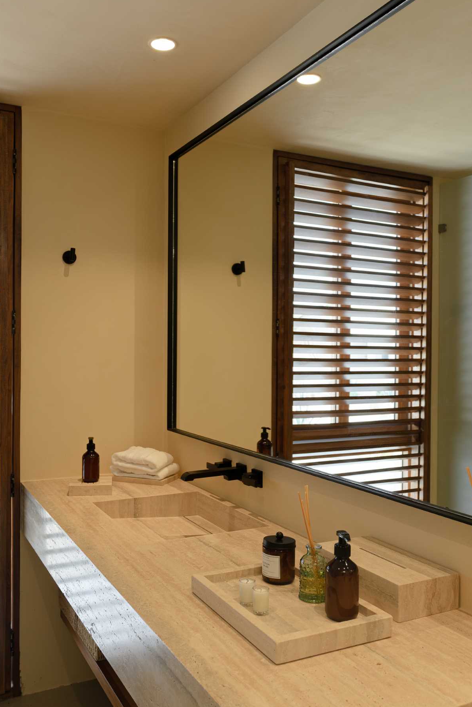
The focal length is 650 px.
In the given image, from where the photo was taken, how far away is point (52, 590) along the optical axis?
280cm

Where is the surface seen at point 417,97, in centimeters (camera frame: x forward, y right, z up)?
(160, 44, 62)

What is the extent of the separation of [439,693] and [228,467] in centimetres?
134

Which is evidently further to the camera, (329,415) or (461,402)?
(329,415)

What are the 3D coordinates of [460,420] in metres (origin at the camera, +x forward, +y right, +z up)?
(1.49, 0.50, -0.15)

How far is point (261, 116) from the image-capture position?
7.32 ft

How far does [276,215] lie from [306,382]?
564mm

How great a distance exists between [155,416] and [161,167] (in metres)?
1.17

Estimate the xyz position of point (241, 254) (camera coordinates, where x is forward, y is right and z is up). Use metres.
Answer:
(2.36, 0.02, 0.36)

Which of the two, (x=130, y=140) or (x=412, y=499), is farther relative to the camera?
(x=130, y=140)

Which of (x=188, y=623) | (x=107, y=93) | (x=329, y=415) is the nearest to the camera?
(x=188, y=623)

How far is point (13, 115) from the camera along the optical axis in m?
2.68

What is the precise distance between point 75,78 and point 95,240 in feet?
2.31

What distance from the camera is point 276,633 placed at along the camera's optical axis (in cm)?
130

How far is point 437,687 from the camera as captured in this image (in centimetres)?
120

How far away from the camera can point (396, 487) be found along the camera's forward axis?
1.67 m

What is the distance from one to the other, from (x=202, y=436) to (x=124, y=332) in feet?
2.10

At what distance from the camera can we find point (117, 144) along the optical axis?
2.93m

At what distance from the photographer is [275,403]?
84.4 inches

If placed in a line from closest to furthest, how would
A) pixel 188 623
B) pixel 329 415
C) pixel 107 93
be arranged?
pixel 188 623 → pixel 329 415 → pixel 107 93

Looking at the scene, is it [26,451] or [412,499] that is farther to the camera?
[26,451]

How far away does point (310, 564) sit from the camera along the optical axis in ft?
4.97

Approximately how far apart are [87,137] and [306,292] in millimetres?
1454
